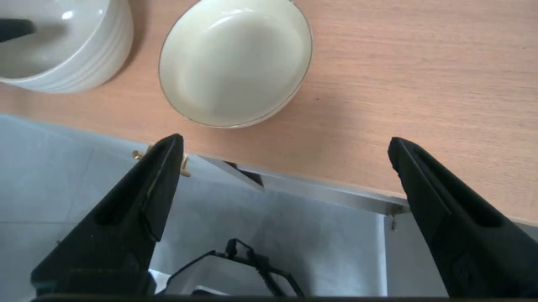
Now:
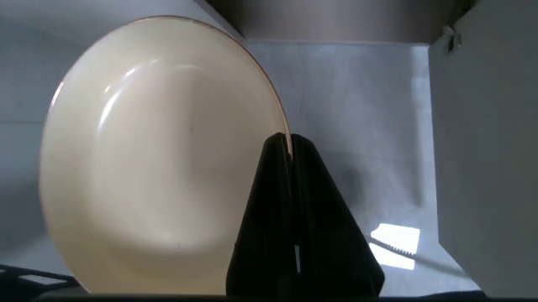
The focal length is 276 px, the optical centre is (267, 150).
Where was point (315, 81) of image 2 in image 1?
[308, 219]
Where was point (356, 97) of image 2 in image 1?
[338, 237]
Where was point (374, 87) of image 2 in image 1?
[351, 232]
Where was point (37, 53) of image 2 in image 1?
[116, 174]
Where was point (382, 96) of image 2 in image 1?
[356, 239]
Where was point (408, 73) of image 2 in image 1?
[376, 226]
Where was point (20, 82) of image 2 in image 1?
[100, 194]
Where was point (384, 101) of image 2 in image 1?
[358, 243]
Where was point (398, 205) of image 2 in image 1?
out of view
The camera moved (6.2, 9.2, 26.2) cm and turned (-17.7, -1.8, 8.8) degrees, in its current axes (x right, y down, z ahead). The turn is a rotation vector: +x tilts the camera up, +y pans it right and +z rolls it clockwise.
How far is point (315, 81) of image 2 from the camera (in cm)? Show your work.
Match in image 1: (308, 219)
Lens distortion: small
Without the rotation = (308, 219) rotated by (17.7, 1.8, -8.8) degrees = (319, 125)
Disparity in y = 125 - 81 = 44 px
Pixels from centre = 125 - 150 = -25 px
Depth = (focal length * move down - pixels from centre * move ahead) / disparity = (276 * 9.2 - (-25) * 26.2) / 44 = (2539.2 - (-655)) / 44 = 3194.2 / 44 = 72.6 cm
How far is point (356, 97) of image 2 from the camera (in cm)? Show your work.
Match in image 1: (338, 237)
Lens distortion: small
Without the rotation = (338, 237) rotated by (17.7, 1.8, -8.8) degrees = (350, 138)
Disparity in y = 138 - 97 = 41 px
Pixels from centre = 138 - 150 = -12 px
Depth = (focal length * move down - pixels from centre * move ahead) / disparity = (276 * 9.2 - (-12) * 26.2) / 41 = (2539.2 - (-314.4)) / 41 = 2853.6 / 41 = 69.6 cm
